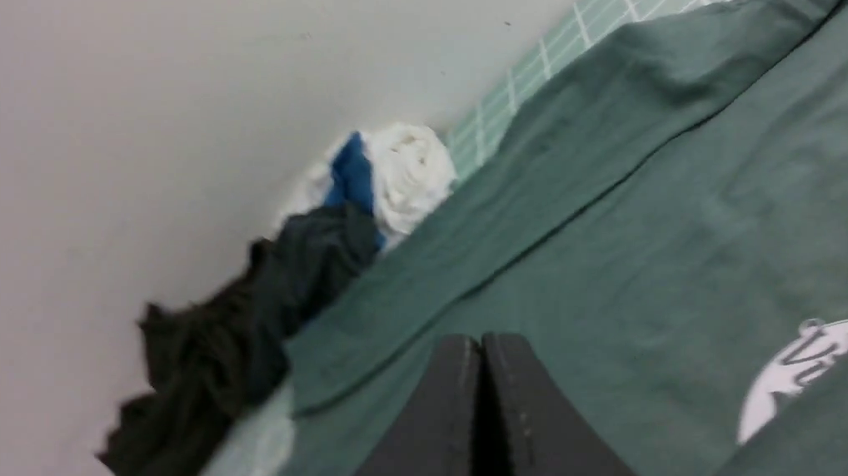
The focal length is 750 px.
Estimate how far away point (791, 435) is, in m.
0.275
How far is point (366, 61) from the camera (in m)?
0.794
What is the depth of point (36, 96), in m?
0.801
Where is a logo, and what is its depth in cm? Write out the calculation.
Position in the image: (805, 359)
Edges: (782, 350), (811, 382)
Size in the image = sqrt((811 - 782)^2 + (382 - 350)^2) = 43 px
Physical size: about 1.7 cm
Depth = focal length * physical size / size in the image = 750 * 1.7 / 43 = 29.7 cm
